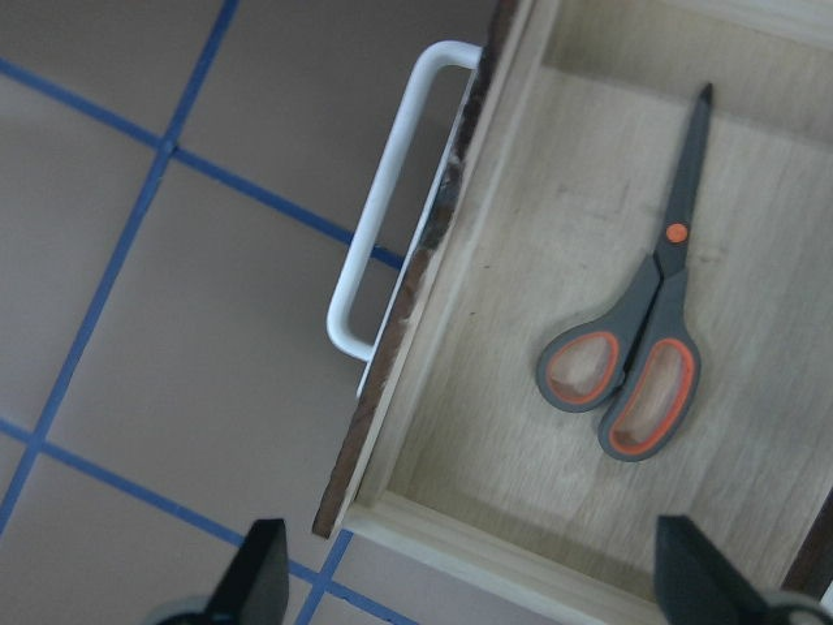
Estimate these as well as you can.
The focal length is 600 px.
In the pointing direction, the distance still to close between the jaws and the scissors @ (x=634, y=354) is 158 millimeters.
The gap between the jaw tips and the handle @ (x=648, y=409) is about 191 millimeters.
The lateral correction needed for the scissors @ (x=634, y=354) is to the right.
